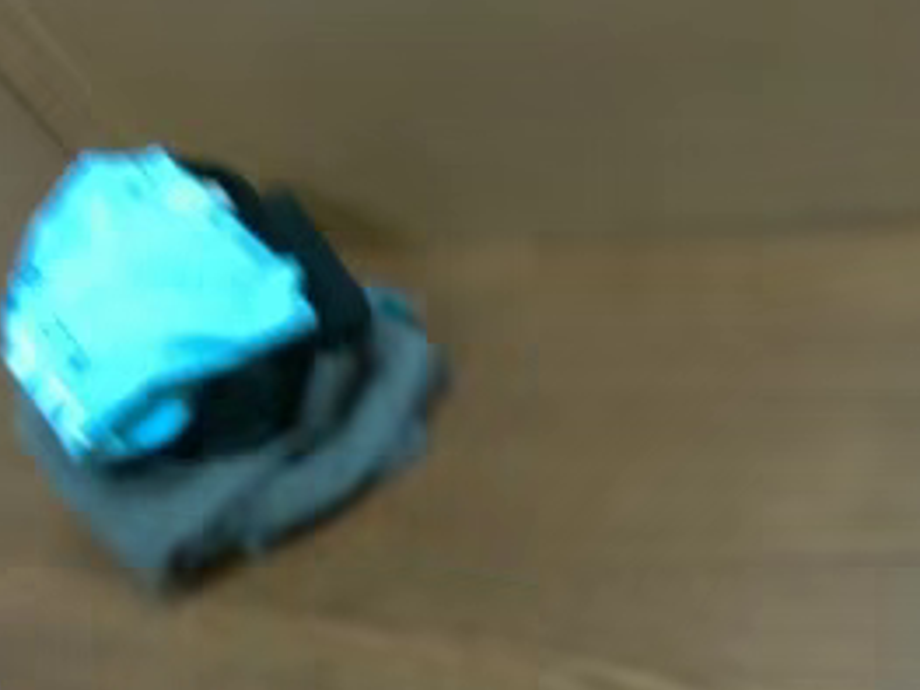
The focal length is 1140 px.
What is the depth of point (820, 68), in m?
0.759
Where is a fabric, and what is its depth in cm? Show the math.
Pixel: (183, 513)
Edges: (73, 502), (434, 392)
Size in pixels = sqrt((434 - 73)**2 + (502 - 392)**2) = 377 px
True size ~ 27.6 cm
Distance = focal length * true size / size in pixels = 1140 * 27.6 / 377 = 83.5 cm
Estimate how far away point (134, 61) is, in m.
1.002
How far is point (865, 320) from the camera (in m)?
0.774
